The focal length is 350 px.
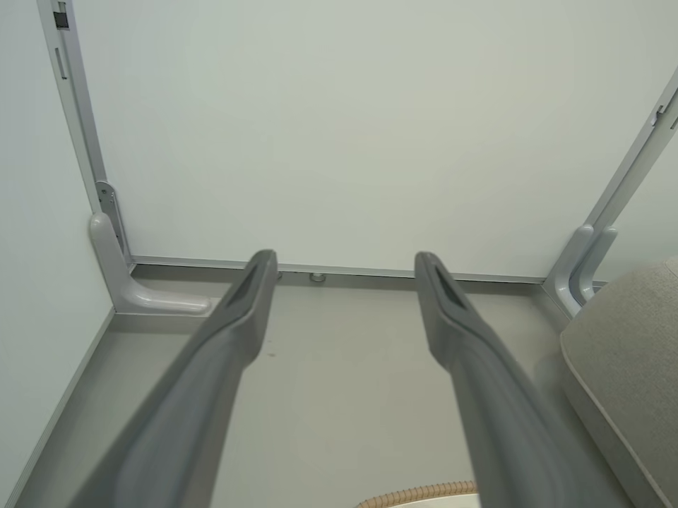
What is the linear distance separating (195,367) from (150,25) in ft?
1.803

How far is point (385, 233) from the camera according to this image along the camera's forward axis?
70.2cm

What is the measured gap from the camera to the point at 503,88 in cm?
54.8

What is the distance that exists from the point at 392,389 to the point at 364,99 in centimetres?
49.9

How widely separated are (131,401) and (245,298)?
1.904ft

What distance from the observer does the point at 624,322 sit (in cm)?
48.7

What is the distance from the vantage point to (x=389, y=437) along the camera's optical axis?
55.2 centimetres

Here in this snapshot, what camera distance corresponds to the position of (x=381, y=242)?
715mm

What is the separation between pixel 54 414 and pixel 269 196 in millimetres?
438

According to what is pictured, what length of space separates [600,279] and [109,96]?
1119 millimetres

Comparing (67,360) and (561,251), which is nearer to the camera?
(67,360)

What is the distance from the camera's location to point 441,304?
0.279ft

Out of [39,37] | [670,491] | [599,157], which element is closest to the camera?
[39,37]

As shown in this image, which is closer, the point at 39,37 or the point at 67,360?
the point at 39,37

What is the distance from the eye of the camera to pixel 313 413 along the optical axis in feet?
1.852

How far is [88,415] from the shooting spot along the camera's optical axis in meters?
0.503

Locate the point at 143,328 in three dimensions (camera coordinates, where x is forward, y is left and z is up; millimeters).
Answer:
(637, 367, -140)

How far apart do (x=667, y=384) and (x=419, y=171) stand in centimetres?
46.4

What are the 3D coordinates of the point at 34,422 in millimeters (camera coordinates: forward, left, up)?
(381, 352, -196)

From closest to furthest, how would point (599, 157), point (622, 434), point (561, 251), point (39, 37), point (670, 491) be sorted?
1. point (39, 37)
2. point (670, 491)
3. point (622, 434)
4. point (599, 157)
5. point (561, 251)

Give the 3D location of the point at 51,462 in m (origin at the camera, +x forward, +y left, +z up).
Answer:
(0.446, 0.391, -0.285)

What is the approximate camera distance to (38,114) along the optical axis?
13.53 inches

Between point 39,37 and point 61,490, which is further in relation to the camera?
point 61,490
